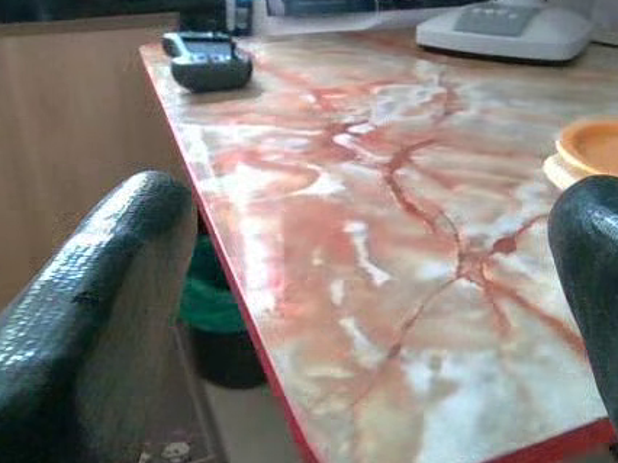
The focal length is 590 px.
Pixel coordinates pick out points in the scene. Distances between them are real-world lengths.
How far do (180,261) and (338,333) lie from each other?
0.189m

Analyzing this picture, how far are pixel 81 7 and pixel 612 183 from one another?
3.493ft

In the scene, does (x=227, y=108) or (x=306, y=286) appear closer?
(x=306, y=286)

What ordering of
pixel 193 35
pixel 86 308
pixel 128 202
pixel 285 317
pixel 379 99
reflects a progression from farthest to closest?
1. pixel 193 35
2. pixel 379 99
3. pixel 285 317
4. pixel 128 202
5. pixel 86 308

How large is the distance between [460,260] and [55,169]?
3.170 ft

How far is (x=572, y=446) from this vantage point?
225 millimetres

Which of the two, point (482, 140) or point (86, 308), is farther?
point (482, 140)

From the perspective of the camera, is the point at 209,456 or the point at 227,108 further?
the point at 209,456

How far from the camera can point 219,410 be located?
3.789 ft

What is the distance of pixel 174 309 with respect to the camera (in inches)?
3.97

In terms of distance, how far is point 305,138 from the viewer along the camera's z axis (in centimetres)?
51.1

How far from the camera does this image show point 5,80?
1006mm

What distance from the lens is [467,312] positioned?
0.291m

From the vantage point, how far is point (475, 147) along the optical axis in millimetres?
488

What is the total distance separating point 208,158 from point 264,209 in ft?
0.337

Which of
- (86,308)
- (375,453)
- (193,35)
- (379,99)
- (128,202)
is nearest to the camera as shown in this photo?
(86,308)

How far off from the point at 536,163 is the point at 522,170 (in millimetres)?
23

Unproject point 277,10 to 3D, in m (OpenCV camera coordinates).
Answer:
(-0.055, -0.386, 1.007)

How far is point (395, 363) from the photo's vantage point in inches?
10.27

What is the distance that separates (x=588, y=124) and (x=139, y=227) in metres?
0.356

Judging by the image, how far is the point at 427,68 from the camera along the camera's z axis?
0.732 metres

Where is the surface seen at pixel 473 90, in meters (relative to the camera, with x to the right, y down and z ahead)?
(0.184, -0.157, 0.640)

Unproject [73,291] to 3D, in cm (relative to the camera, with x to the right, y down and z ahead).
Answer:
(-2.7, 0.7, 6.9)
